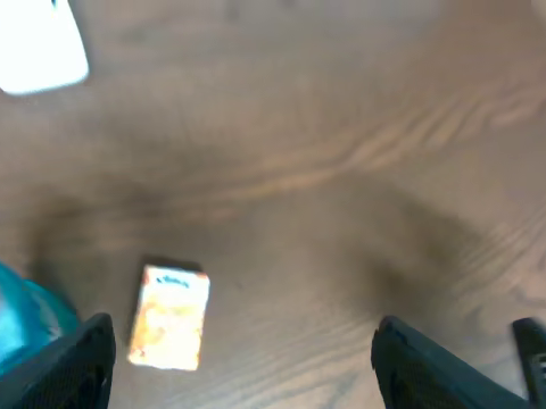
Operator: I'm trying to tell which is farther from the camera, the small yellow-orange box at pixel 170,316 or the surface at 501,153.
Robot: The surface at 501,153.
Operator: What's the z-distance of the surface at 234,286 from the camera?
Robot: 33.4 cm.
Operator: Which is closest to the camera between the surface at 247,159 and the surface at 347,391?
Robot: The surface at 347,391.
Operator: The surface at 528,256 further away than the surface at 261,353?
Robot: Yes.
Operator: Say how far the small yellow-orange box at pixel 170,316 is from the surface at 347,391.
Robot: 16.8 cm.
